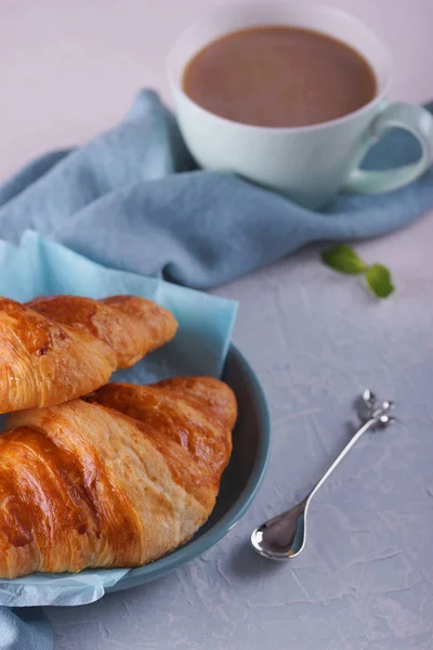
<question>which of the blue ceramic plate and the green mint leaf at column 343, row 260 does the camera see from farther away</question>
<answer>the green mint leaf</answer>
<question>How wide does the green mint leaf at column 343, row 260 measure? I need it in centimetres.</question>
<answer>1.8 centimeters</answer>
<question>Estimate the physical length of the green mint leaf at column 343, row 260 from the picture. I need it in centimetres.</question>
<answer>2.9 centimeters</answer>
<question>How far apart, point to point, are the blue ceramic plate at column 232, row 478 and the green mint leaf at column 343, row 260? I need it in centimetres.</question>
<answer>21.5 centimeters</answer>
